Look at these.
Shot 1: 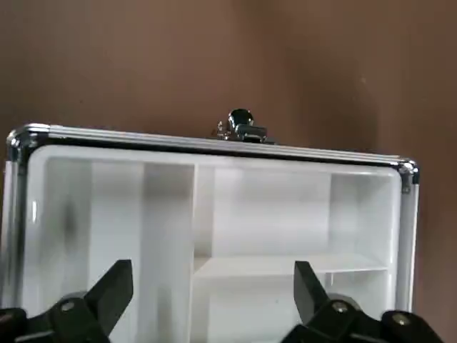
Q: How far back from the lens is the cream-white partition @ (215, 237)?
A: Measured from the camera, the cream-white partition @ (215, 237) is 0.199 m away.
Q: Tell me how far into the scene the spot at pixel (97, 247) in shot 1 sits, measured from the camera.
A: The range from the camera to the spot at pixel (97, 247) in shot 1 is 0.182 m.
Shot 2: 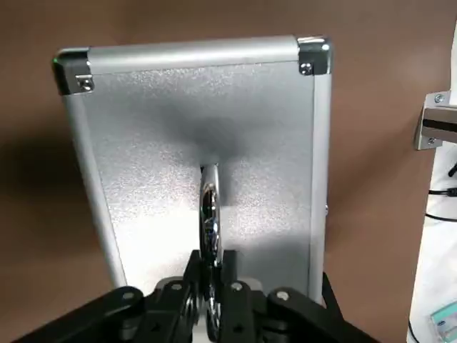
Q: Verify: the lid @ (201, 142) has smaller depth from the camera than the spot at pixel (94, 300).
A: No
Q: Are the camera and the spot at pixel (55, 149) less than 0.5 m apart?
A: Yes
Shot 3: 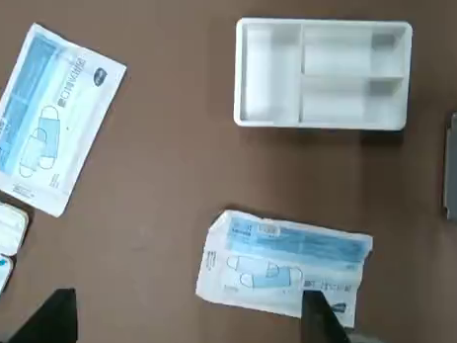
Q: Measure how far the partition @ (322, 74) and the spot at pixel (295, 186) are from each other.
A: The 3D distance between the partition @ (322, 74) and the spot at pixel (295, 186) comes to 0.166 m.
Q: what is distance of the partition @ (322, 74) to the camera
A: The distance between the lens and the partition @ (322, 74) is 0.554 m.
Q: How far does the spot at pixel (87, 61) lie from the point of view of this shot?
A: The distance from the camera to the spot at pixel (87, 61) is 0.541 m.
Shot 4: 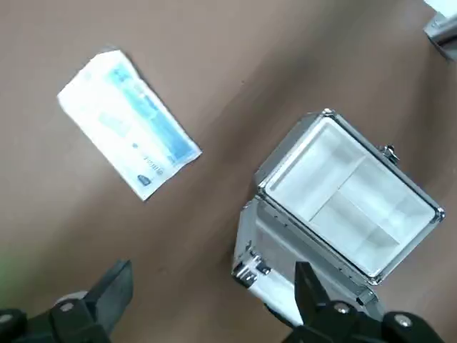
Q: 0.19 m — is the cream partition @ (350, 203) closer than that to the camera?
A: No
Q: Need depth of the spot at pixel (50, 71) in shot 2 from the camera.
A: The camera depth at the spot at pixel (50, 71) in shot 2 is 0.273 m.
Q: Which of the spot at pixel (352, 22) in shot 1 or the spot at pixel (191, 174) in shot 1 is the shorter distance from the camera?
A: Of the spot at pixel (191, 174) in shot 1 and the spot at pixel (352, 22) in shot 1, the one nearer the lens is the spot at pixel (191, 174) in shot 1.
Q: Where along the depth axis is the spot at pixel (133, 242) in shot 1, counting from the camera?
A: Relative to the camera, the spot at pixel (133, 242) in shot 1 sits at a depth of 0.188 m.
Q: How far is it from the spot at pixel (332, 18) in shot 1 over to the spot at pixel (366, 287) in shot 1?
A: The 3D distance between the spot at pixel (332, 18) in shot 1 and the spot at pixel (366, 287) in shot 1 comes to 0.282 m.
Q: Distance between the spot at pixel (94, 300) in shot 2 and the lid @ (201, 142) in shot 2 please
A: The segment joining the spot at pixel (94, 300) in shot 2 and the lid @ (201, 142) in shot 2 has a length of 0.099 m.
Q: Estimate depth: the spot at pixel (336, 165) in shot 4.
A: From the lens, the spot at pixel (336, 165) in shot 4 is about 0.444 m away.
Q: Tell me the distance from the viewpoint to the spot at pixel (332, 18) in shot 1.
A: The distance from the camera to the spot at pixel (332, 18) in shot 1 is 0.310 m.
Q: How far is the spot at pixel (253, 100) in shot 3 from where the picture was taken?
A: The spot at pixel (253, 100) in shot 3 lies at roughly 0.556 m from the camera.
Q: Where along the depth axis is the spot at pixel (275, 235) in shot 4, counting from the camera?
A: The spot at pixel (275, 235) in shot 4 is at a depth of 0.408 m.
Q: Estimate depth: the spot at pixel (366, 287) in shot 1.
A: In camera coordinates, the spot at pixel (366, 287) in shot 1 has a depth of 0.211 m.
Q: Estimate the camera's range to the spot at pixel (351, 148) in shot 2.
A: The z-distance from the camera to the spot at pixel (351, 148) in shot 2 is 0.375 m.
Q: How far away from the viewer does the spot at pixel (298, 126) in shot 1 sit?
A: The spot at pixel (298, 126) in shot 1 lies at roughly 0.301 m from the camera.
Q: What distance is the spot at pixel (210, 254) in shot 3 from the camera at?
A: The camera depth at the spot at pixel (210, 254) in shot 3 is 0.572 m.
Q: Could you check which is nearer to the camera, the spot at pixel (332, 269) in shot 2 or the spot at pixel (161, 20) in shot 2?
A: Weighing the spot at pixel (332, 269) in shot 2 against the spot at pixel (161, 20) in shot 2 for camera distance, the nearer is the spot at pixel (161, 20) in shot 2.
